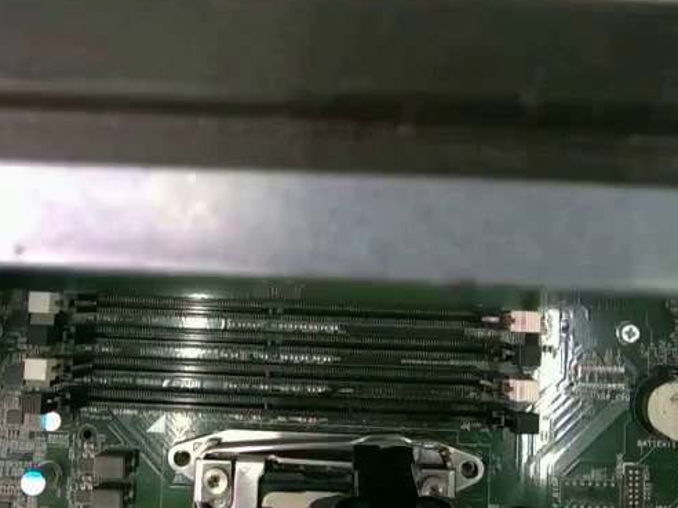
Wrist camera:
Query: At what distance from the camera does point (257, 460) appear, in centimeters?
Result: 17.3cm
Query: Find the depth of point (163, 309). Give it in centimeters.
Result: 18.1cm
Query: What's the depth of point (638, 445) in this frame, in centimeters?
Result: 17.7cm
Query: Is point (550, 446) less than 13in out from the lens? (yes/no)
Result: yes
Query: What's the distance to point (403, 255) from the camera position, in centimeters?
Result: 3.5cm
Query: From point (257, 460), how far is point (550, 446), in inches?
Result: 3.8in
